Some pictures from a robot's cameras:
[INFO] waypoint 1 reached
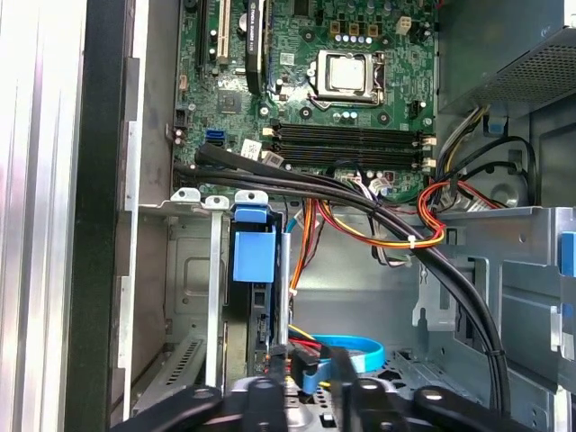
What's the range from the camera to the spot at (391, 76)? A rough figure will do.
approximately 34 centimetres
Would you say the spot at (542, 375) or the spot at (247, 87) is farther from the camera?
the spot at (247, 87)
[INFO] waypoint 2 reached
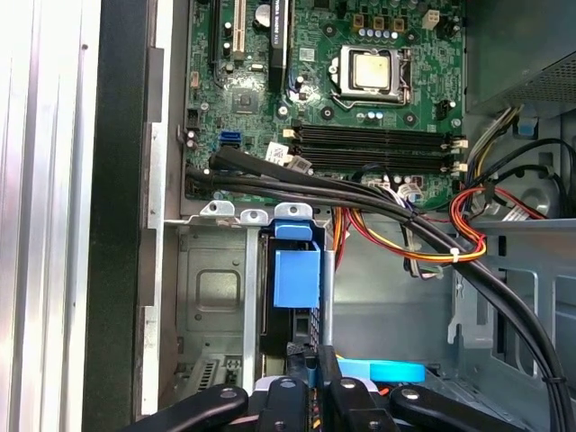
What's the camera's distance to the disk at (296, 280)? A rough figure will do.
approximately 16 centimetres
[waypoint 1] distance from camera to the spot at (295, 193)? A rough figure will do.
approximately 26 centimetres
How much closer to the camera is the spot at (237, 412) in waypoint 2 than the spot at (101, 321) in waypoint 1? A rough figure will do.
7 centimetres
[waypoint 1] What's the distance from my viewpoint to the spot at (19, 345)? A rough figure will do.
approximately 33 centimetres
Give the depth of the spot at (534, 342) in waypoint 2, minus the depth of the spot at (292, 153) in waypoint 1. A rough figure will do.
-12 centimetres
